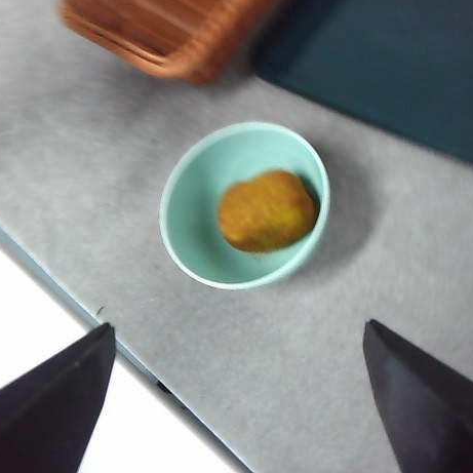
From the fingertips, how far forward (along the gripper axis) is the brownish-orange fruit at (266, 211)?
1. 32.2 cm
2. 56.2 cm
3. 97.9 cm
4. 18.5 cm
4.
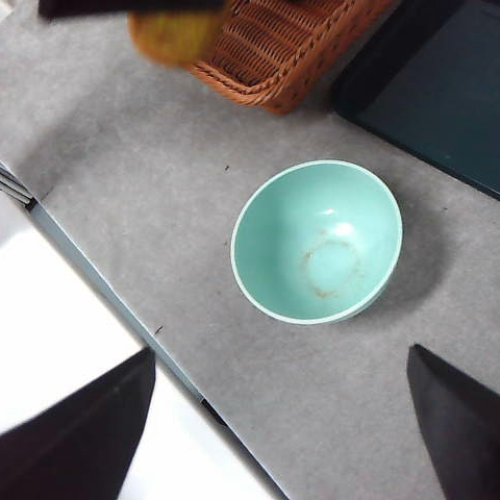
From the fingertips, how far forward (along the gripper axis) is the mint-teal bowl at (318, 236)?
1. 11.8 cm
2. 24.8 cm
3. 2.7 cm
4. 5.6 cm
2.
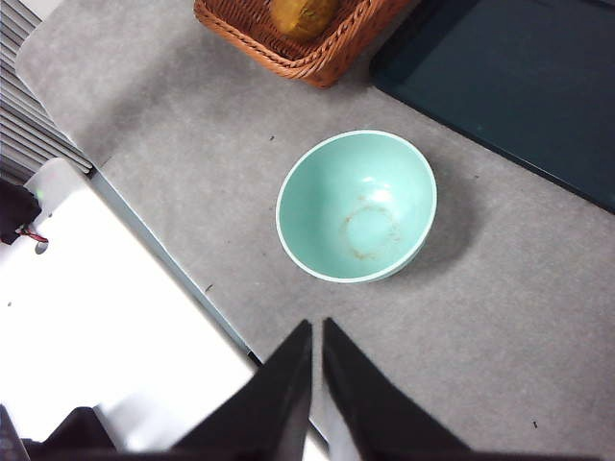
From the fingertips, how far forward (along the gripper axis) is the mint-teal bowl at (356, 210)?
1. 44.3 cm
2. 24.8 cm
2.
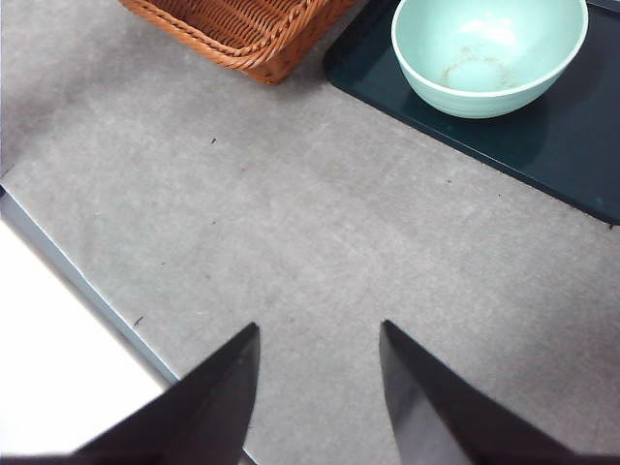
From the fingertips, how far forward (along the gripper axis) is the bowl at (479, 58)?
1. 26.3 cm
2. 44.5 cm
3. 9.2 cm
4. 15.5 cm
1.
